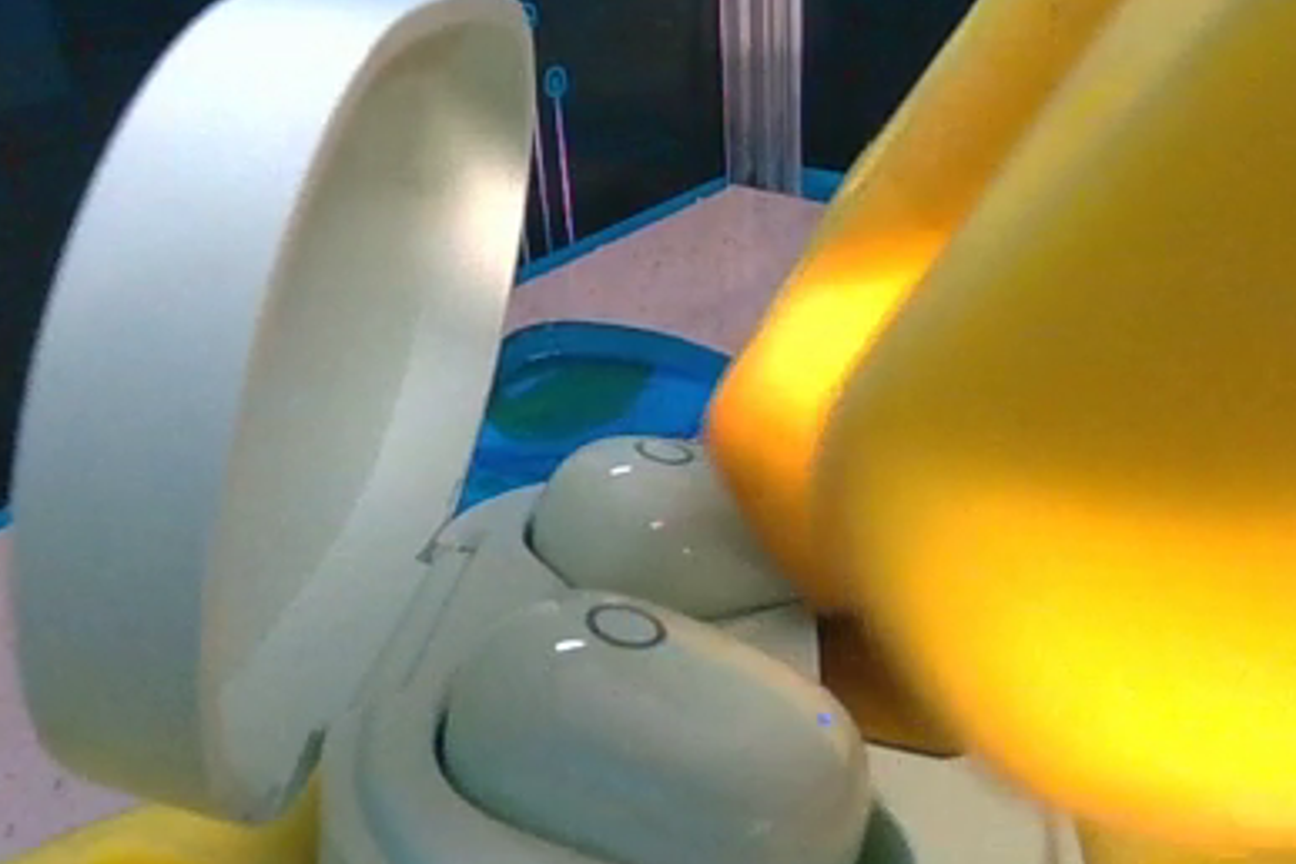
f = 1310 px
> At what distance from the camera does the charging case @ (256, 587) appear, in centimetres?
6.2 centimetres.
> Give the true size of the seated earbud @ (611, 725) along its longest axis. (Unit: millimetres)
21 millimetres.
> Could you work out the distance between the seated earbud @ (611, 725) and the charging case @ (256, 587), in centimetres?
1.8 centimetres.
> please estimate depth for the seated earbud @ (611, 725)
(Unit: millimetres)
59 millimetres.
